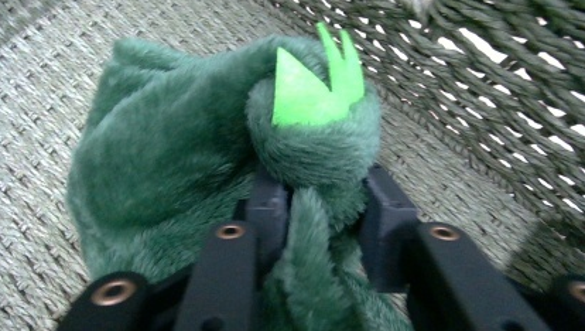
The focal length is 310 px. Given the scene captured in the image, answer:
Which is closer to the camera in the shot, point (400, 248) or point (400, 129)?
point (400, 248)

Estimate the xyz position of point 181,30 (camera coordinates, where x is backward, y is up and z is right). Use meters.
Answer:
(-0.193, 0.085, -0.070)

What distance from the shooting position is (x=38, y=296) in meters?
0.157

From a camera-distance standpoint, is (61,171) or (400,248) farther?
(61,171)

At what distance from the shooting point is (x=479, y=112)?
133 millimetres

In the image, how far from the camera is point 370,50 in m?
0.154

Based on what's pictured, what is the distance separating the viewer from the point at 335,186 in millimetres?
87

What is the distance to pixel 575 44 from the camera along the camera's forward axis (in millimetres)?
83

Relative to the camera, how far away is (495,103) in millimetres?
122

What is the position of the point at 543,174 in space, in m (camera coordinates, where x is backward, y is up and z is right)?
(-0.134, -0.004, 0.110)

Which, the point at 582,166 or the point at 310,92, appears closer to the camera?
the point at 310,92

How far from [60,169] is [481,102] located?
219 millimetres

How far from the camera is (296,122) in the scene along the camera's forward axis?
84 mm

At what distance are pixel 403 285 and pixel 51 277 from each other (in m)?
0.176

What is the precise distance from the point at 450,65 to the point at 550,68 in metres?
0.035

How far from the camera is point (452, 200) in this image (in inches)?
6.38

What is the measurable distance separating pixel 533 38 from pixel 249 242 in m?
0.099
